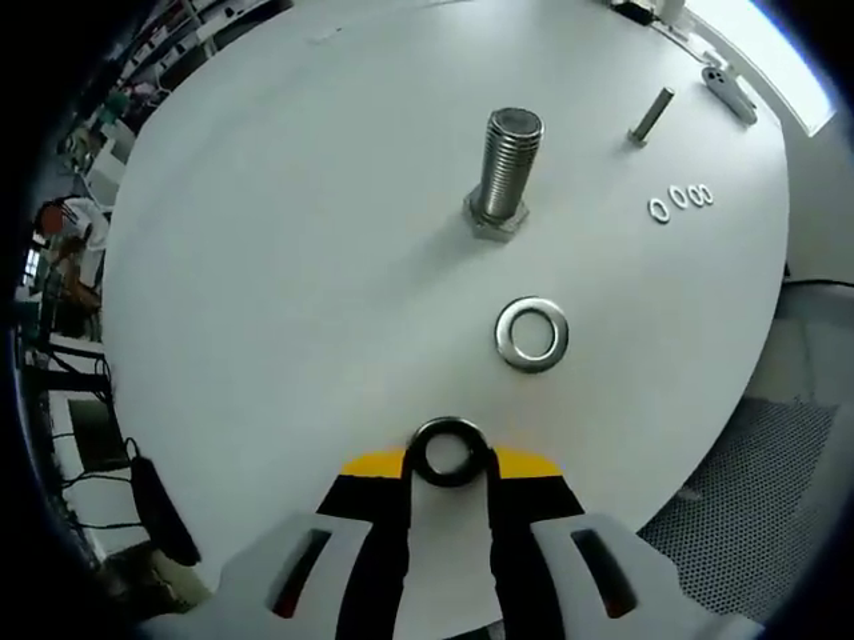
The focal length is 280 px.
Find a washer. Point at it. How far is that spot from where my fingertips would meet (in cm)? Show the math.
Where the fingertips would meet: at (439, 434), depth ≈ 12.4 cm
Washer: at (543, 307), depth ≈ 13.3 cm
Forward = object depth - fingertip depth = 13.3 - 12.4 = 0.9 cm
Right of the fingertips ≈ 5.1 cm
Down from the fingertips ≈ -5.9 cm
Straight-line distance = √(forward² + right² + down²) = √(0.9² + 5.1² + (-5.9)²) = 7.9 cm
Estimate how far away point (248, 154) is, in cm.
16.1
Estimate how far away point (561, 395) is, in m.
0.126
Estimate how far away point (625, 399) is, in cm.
12.4
